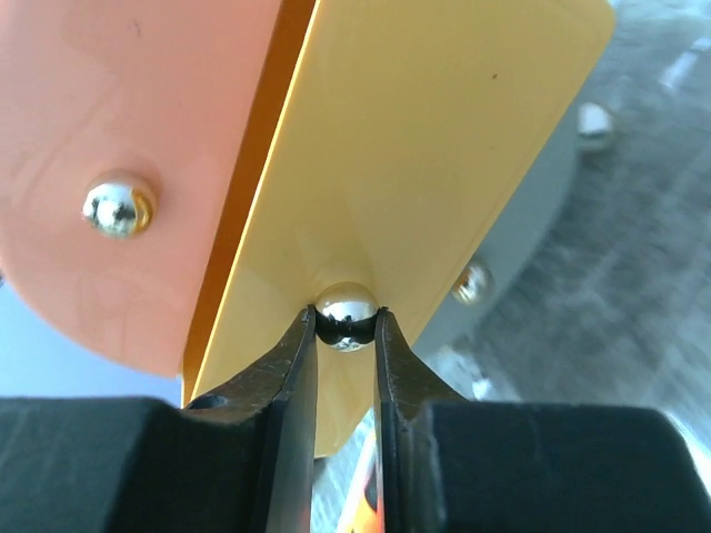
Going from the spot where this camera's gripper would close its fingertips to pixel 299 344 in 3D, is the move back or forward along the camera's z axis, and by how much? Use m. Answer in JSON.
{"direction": "back", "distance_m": 0.041}

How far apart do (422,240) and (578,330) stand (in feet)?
0.415

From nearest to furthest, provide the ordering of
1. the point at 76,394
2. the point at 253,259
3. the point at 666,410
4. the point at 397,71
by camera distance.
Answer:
the point at 397,71
the point at 253,259
the point at 666,410
the point at 76,394

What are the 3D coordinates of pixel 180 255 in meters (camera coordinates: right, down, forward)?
(-0.074, -0.003, 0.176)

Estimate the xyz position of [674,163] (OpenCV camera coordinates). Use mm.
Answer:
(138, -45, 192)

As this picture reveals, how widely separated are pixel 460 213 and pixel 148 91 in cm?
10.5

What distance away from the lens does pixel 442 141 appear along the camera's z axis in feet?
0.406

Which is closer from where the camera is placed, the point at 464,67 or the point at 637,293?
the point at 464,67

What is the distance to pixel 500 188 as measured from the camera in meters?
0.139

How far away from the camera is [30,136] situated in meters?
0.135

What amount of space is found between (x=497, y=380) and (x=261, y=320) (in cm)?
16.8

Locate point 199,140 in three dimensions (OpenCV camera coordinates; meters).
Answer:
(-0.056, -0.042, 0.148)

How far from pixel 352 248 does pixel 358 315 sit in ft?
0.071

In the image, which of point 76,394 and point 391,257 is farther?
point 76,394

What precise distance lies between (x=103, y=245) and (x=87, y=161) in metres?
0.034

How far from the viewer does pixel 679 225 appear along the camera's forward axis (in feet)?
0.613

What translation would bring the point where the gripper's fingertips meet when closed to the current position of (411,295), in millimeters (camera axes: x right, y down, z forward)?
(23, -7, 10)

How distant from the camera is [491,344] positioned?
0.895 ft

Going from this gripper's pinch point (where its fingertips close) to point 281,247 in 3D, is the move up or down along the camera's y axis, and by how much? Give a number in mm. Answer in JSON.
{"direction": "up", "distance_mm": 24}

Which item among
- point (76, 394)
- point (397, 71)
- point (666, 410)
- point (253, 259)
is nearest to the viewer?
point (397, 71)

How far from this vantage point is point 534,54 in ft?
0.378

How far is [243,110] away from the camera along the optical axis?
14.6 centimetres

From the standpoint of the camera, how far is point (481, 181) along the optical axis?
0.136 meters

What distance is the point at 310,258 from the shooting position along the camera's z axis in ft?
0.451

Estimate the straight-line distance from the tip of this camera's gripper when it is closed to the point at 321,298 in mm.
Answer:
12

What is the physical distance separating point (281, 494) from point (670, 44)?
247 millimetres

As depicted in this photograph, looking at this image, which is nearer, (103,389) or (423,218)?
(423,218)
